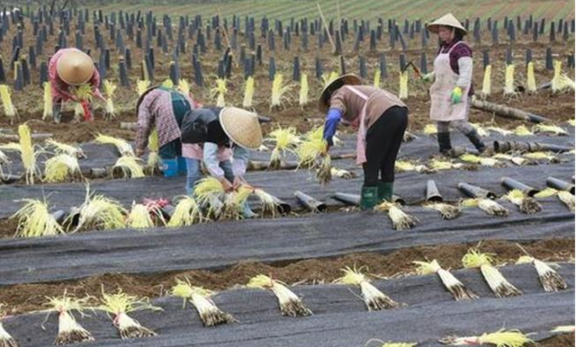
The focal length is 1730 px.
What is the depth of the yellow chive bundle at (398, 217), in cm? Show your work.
Edges: (381, 202), (410, 228)
True size ≈ 22.8 cm
Size in pixels = √((410 − 381)² + (228 − 202)²) = 39 px
Depth = focal length × true size / size in pixels = 1730 × 22.8 / 39 = 1011.4 cm
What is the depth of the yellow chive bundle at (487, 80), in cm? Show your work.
Edges: (487, 65), (486, 96)
True size ≈ 36.4 cm
Size in pixels = √((487 − 486)² + (96 − 65)²) = 31 px
Depth = focal length × true size / size in pixels = 1730 × 36.4 / 31 = 2031.4 cm
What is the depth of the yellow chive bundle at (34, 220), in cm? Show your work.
Edges: (15, 232), (64, 232)
True size ≈ 27.7 cm
Size in pixels = 64 − 15 = 49 px
Depth = focal length × true size / size in pixels = 1730 × 27.7 / 49 = 978.0 cm
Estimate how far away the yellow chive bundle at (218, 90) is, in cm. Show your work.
Edges: (221, 78), (216, 105)
True size ≈ 30.9 cm
Size in pixels = √((221 − 216)² + (105 − 78)²) = 27 px
Depth = focal length × true size / size in pixels = 1730 × 30.9 / 27 = 1979.9 cm
